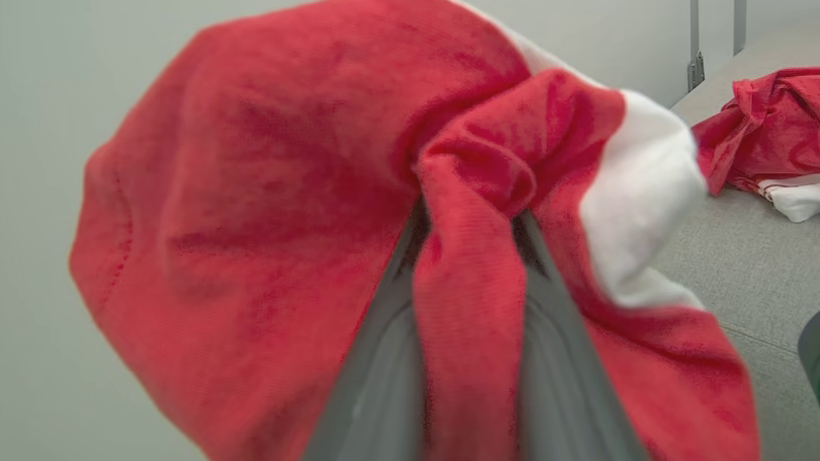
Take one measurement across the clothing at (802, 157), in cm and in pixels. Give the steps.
True size ≈ 15.0 cm
Edge pixels: (797, 221), (811, 68)
Size in pixels = √((811 - 797)² + (221 - 68)²) = 154 px
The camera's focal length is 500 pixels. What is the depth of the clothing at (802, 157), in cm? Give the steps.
Depth = focal length × true size / size in pixels = 500 × 15.0 / 154 = 48.7 cm
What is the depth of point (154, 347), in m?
0.108
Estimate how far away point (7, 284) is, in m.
0.412
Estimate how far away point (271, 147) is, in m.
0.098
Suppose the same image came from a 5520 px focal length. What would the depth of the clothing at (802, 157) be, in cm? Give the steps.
Depth = focal length × true size / size in pixels = 5520 × 15.0 / 154 = 537.7 cm
